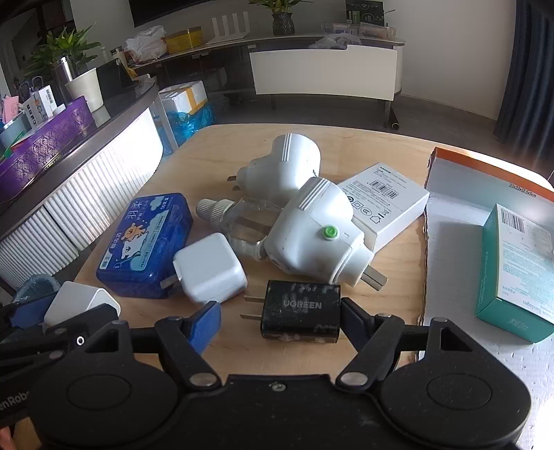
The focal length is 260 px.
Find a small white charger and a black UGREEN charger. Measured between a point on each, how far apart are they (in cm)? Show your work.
Small white charger: pixel (208, 267), depth ≈ 15.8 cm
Black UGREEN charger: pixel (300, 312), depth ≈ 14.0 cm
Offset in the image plane ≈ 6.0 cm
Depth offset = 15.8 - 14.0 = 1.8 cm
Straight-line distance = sqrt(offset in the image plane^2 + depth offset^2) = sqrt(6.0^2 + 1.8^2) = 6.3 cm
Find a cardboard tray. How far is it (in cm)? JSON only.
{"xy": [450, 215], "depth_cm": 19.4}
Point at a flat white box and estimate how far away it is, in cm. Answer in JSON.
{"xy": [384, 201], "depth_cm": 18.1}
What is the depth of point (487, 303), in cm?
12.2
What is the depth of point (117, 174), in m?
0.448
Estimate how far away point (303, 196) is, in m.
0.155
